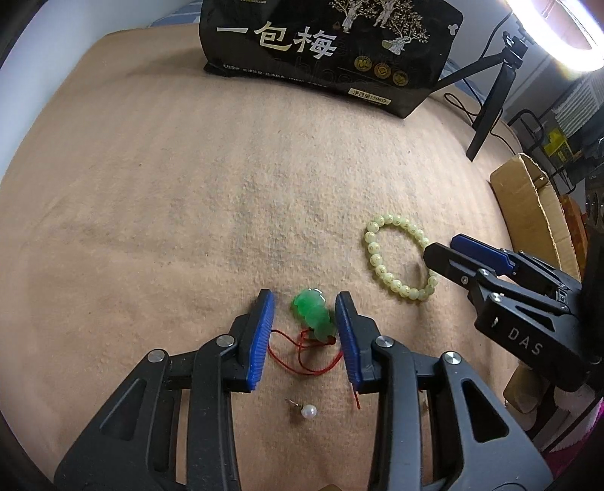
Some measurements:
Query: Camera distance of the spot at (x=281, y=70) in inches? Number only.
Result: 7.0
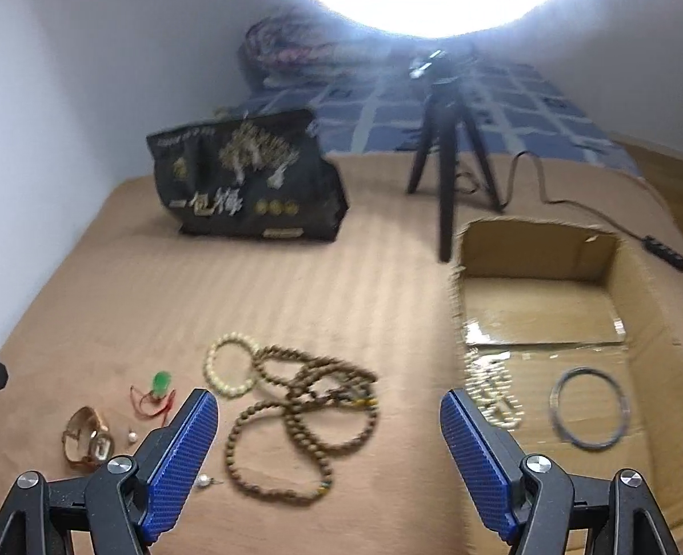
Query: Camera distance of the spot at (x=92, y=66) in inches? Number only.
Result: 18.1
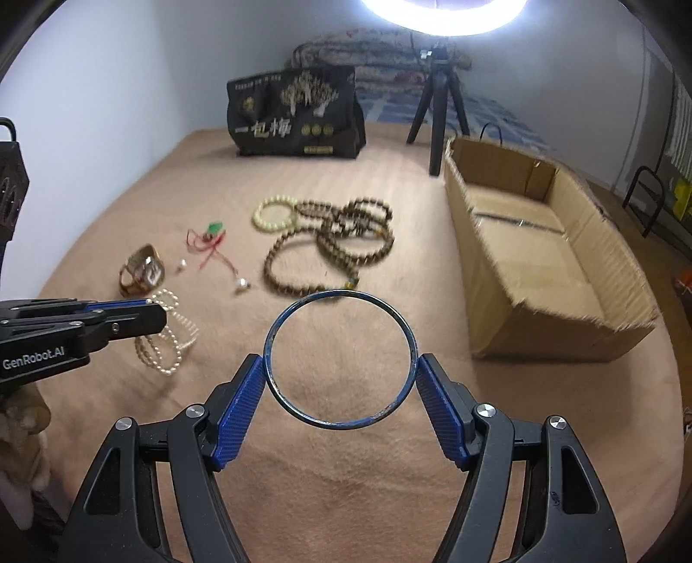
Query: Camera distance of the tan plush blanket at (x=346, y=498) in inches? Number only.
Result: 4.4
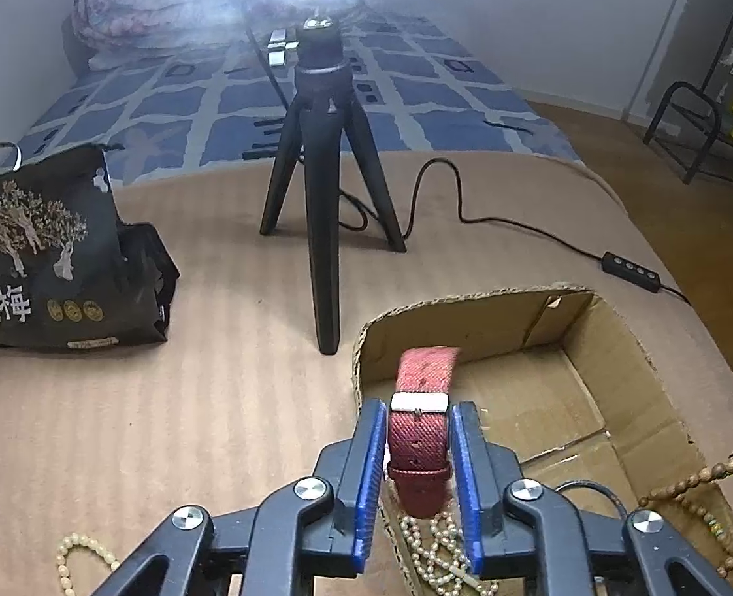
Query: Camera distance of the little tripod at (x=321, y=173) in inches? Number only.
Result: 8.5
